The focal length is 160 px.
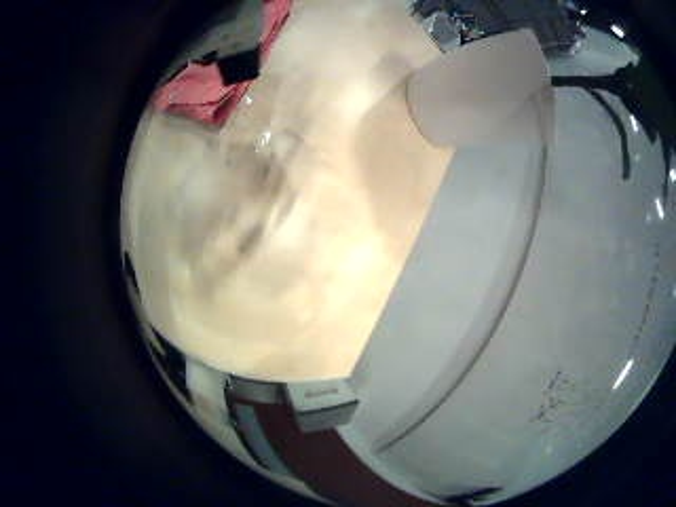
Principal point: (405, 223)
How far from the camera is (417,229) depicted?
305 mm

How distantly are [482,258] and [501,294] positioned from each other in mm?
168

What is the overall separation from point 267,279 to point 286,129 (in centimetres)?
17.9

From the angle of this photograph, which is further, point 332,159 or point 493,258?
point 493,258

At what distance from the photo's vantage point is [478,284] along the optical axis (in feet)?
1.962

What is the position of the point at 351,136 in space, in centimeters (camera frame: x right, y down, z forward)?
(-7.0, -11.4, 18.5)

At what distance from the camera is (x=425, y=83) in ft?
0.597

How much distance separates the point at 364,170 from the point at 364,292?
0.197 meters

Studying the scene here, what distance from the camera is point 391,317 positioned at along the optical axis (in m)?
0.792

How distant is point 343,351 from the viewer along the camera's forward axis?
0.246 m

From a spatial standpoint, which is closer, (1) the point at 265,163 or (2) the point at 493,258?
(1) the point at 265,163

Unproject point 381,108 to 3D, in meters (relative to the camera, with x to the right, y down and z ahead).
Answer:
(-0.036, -0.169, 0.201)

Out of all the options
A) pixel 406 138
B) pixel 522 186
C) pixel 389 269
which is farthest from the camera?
pixel 522 186

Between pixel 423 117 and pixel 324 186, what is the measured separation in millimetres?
181

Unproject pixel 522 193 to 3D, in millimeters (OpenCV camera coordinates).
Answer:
(523, -134, 600)

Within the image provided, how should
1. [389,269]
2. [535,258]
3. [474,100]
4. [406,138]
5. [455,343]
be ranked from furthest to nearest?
1. [455,343]
2. [535,258]
3. [389,269]
4. [406,138]
5. [474,100]

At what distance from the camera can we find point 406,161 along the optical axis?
253 mm

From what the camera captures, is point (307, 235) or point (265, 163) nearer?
point (265, 163)

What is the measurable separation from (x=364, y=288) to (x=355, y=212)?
5.13 inches

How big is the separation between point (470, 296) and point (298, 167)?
0.702m

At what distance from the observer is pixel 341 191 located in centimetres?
19.5

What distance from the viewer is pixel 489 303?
1.792 feet

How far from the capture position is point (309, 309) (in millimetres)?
192
